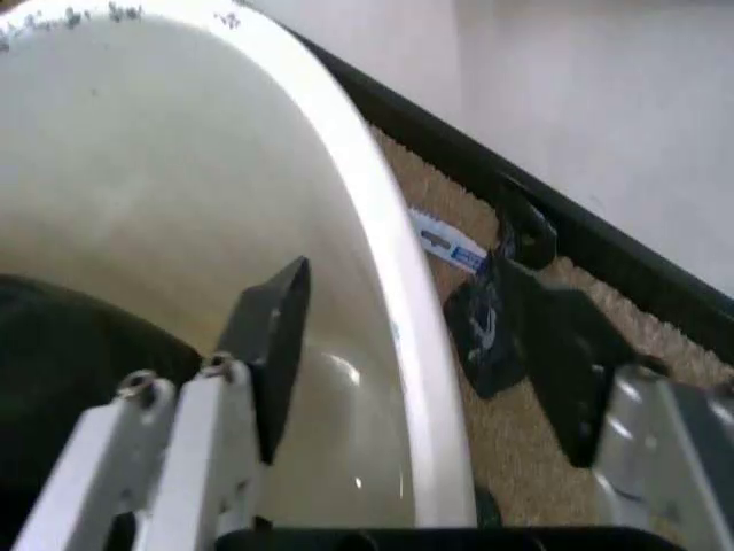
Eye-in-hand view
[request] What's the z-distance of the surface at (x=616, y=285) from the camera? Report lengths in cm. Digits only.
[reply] 30.9
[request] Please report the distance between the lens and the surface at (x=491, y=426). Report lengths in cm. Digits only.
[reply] 31.9
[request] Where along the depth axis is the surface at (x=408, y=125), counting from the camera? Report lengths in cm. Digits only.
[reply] 36.0
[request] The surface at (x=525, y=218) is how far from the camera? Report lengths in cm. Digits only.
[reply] 31.7
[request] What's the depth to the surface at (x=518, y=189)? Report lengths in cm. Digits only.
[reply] 31.7
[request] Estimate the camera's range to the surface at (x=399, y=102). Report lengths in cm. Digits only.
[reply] 35.6
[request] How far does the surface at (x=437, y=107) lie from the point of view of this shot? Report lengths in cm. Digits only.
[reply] 33.2
